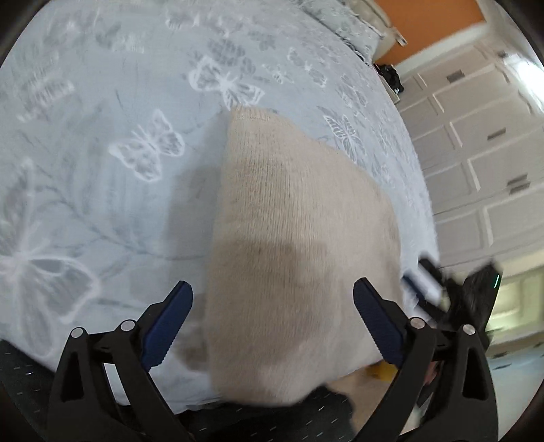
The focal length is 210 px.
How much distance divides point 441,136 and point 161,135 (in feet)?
6.772

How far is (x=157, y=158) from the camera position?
0.554ft

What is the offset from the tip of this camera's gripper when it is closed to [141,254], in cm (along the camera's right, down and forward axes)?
(-10.2, -0.8, 1.1)

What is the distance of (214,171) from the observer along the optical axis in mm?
200

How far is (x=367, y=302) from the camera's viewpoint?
3.68 inches

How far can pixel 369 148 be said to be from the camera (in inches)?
17.86

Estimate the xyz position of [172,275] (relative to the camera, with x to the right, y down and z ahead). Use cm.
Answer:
(-7.9, 4.3, 15.2)

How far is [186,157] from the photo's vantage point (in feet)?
0.611

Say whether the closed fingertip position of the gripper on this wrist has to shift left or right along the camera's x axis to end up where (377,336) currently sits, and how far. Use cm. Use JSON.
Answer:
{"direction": "right", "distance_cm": 5.0}

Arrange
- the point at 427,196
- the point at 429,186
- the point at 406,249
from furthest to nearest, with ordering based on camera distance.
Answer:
1. the point at 429,186
2. the point at 427,196
3. the point at 406,249

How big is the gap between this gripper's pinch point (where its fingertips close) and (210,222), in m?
0.084

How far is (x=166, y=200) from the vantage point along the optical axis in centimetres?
16.5

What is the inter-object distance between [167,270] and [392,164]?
631 mm

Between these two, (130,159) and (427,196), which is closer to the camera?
(130,159)

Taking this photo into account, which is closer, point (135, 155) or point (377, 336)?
point (377, 336)

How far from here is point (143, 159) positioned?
0.160 metres

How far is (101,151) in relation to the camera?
135 millimetres

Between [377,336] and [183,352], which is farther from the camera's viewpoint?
[183,352]

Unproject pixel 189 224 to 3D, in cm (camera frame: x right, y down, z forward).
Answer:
(-7.1, 0.3, 17.3)

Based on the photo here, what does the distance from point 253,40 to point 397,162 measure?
560mm

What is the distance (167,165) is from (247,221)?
10.1 centimetres

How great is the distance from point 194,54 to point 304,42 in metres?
0.480

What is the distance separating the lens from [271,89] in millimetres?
295

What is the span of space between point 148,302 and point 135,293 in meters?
0.012

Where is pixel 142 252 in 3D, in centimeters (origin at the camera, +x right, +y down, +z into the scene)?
(-10.2, 2.4, 14.3)

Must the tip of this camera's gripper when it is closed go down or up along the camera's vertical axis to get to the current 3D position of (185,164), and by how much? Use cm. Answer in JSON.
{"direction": "up", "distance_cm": 8.9}

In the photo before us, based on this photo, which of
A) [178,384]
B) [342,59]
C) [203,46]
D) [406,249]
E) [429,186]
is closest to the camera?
[178,384]
